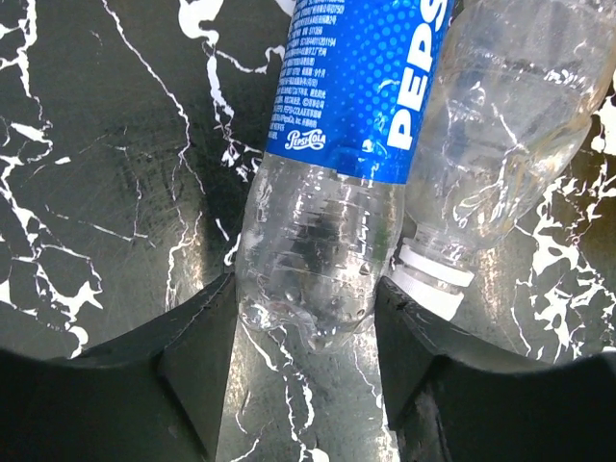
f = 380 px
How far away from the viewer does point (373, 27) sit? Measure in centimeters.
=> 10.5 cm
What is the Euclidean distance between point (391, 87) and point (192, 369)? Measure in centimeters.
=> 9.1 cm
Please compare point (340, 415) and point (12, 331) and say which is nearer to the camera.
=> point (12, 331)
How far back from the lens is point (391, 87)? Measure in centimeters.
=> 10.9 cm
